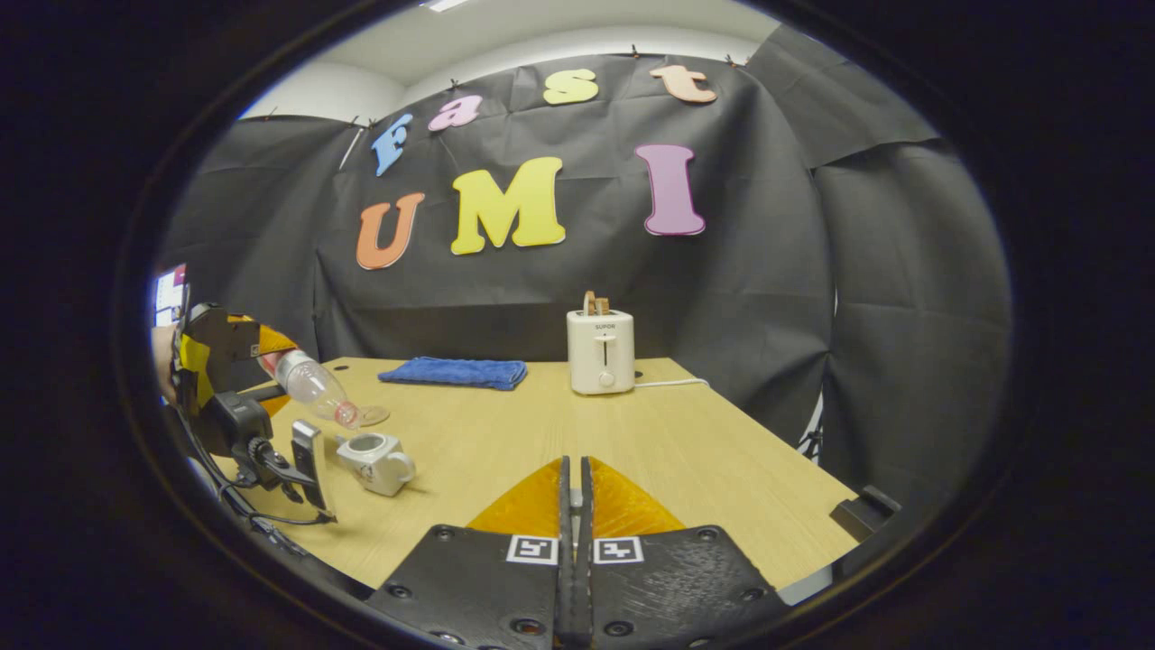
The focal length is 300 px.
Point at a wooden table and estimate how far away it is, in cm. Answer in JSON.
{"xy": [686, 451], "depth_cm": 32.9}
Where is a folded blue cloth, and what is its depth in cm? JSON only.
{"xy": [454, 371], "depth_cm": 68.7}
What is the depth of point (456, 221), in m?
0.837
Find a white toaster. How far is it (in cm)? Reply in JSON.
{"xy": [600, 352], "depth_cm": 56.3}
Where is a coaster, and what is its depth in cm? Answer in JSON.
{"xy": [374, 415], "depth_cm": 44.8}
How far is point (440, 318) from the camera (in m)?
0.906
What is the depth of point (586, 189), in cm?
71.9
